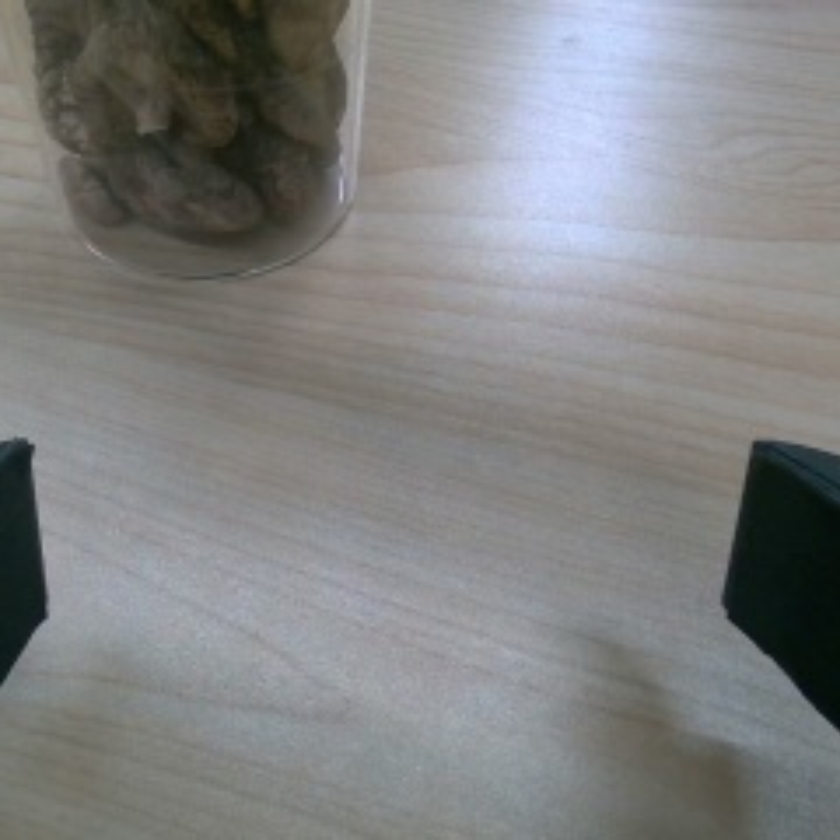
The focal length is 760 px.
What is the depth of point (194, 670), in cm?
10.7
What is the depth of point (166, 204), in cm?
13.8
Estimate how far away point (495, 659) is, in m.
0.109
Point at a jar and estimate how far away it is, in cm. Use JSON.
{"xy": [194, 96], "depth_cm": 12.1}
